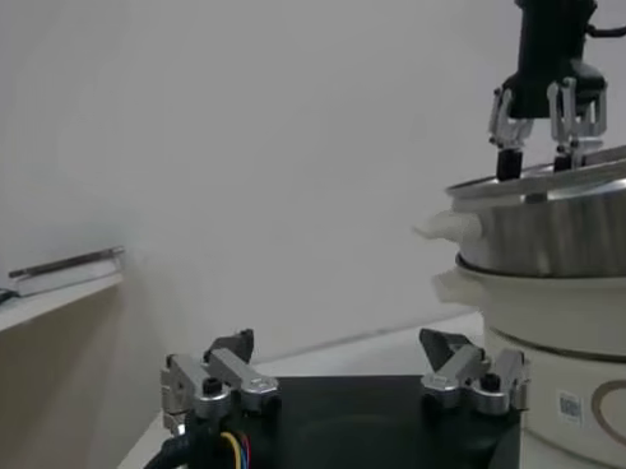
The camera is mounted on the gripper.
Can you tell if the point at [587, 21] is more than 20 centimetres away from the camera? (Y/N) Y.
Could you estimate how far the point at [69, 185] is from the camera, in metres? ~0.693 metres.
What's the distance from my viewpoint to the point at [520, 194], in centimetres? ~28.8 centimetres.
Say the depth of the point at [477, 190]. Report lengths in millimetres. ~324 millimetres.
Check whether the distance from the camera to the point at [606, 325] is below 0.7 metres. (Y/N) Y.
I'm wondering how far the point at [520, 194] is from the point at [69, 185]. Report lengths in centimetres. ~68.3 centimetres.
